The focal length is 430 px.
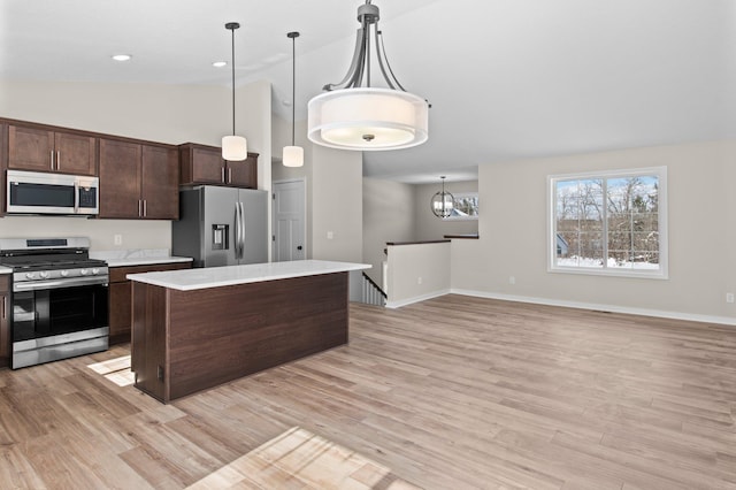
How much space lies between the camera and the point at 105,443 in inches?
92.7

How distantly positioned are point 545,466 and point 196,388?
2.29 metres

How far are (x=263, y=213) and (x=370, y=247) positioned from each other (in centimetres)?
393

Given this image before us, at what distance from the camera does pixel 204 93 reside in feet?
17.8

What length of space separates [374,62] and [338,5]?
1400mm

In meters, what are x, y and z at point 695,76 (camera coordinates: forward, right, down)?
(4.32, 3.28, -1.69)

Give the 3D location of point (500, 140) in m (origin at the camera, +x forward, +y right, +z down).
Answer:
(6.33, 1.95, -1.53)

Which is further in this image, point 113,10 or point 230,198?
point 230,198

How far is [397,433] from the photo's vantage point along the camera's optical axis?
2.52 metres

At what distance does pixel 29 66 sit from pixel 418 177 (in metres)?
6.52

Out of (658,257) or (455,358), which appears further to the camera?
(658,257)

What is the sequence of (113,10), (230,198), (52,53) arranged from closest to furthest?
(113,10) < (52,53) < (230,198)

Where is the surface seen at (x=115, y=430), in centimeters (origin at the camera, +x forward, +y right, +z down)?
(251, -147, 108)

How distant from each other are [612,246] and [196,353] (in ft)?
18.8

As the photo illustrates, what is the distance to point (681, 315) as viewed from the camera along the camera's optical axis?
18.5 feet

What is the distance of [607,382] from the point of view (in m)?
3.36

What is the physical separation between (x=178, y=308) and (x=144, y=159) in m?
2.50

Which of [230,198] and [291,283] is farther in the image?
[230,198]

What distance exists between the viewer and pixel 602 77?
4.56m

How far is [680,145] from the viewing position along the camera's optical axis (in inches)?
218

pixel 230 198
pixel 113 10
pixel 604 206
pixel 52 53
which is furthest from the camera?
pixel 604 206

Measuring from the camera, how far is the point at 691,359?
12.9ft

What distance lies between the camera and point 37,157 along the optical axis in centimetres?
388
